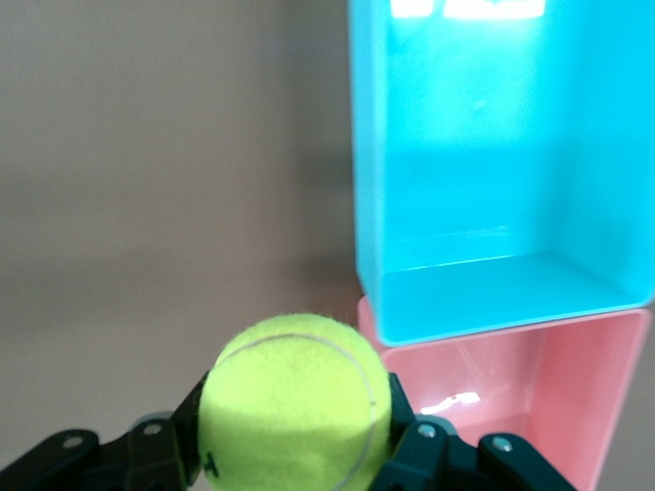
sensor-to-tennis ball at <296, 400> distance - 11.4 centimetres.
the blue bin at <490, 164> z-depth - 36.1 centimetres.
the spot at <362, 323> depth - 37.7 centimetres.
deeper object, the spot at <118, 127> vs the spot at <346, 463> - The spot at <118, 127>.
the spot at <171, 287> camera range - 34.7 centimetres.
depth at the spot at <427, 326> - 30.3 centimetres.
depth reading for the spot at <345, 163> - 33.4 centimetres.
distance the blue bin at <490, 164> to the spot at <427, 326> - 16.5 centimetres.
